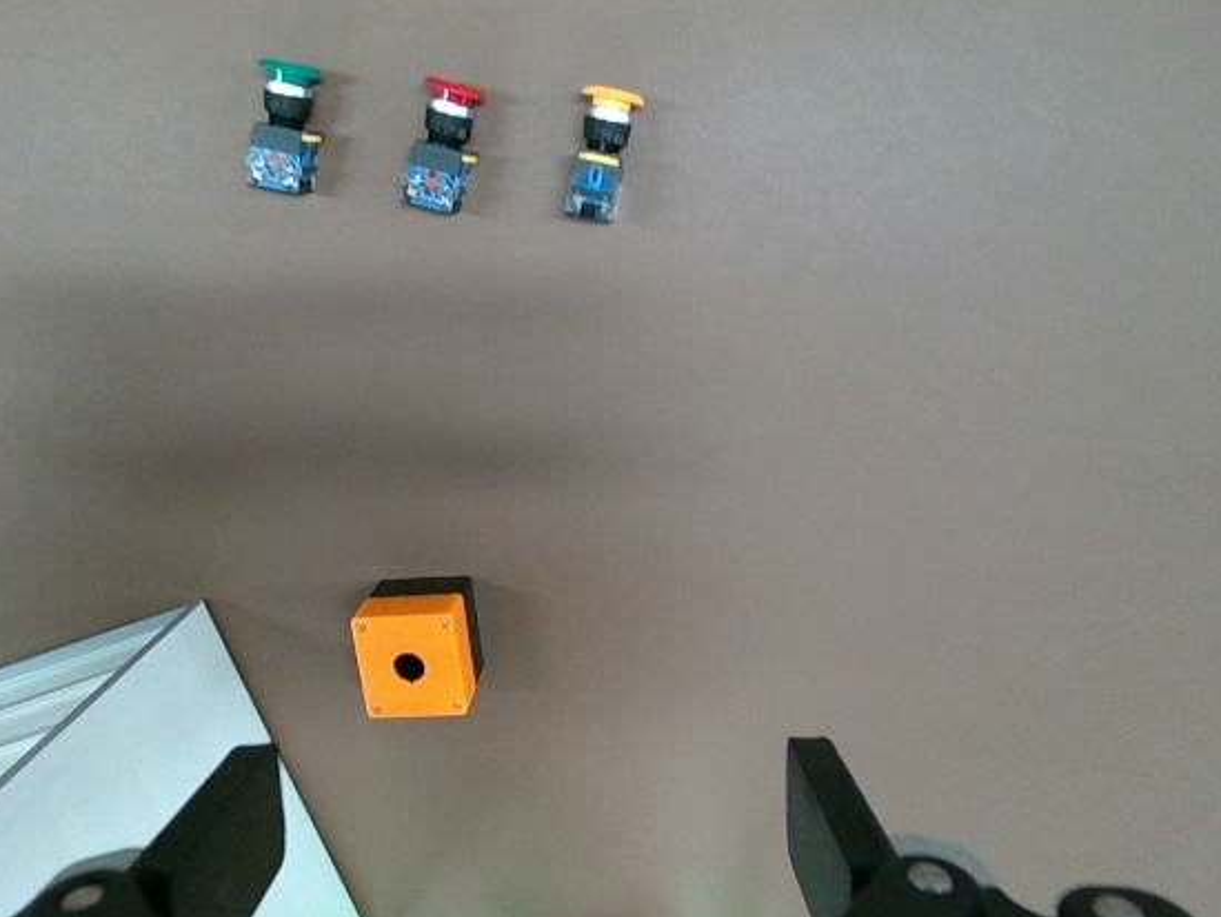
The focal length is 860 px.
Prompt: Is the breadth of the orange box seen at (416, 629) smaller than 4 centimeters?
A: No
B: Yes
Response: A

